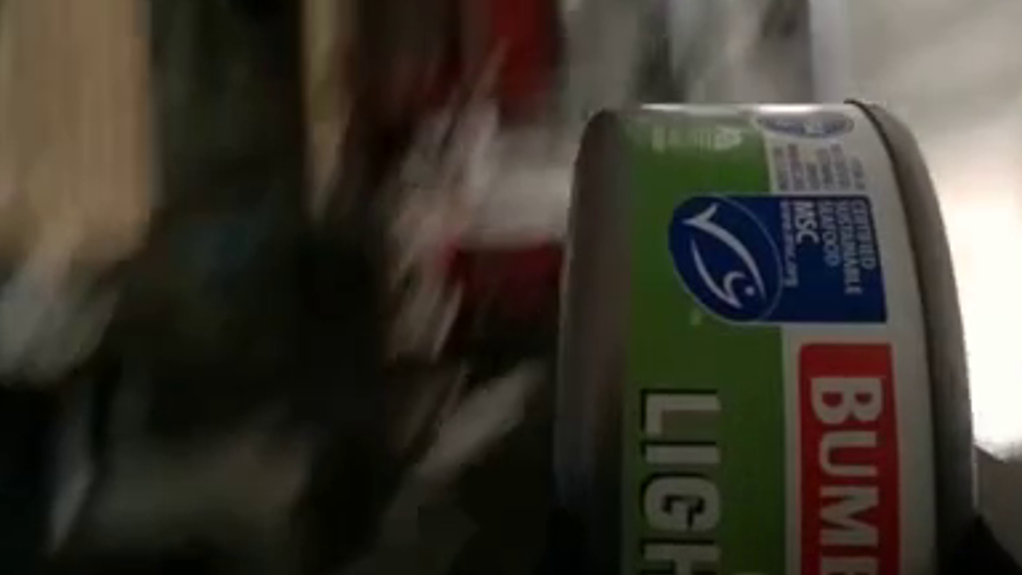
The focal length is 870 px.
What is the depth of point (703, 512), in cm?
7.2
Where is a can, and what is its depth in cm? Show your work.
Pixel: (765, 432)
Opposite edges: (557, 421), (970, 421)
Span in pixels = 970 - 557 = 413 px
Physical span ~ 3.6 cm
Depth = focal length * physical span / span in pixels = 870 * 3.6 / 413 = 7.6 cm
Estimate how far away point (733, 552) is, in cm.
7.2
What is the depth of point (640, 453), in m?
0.07
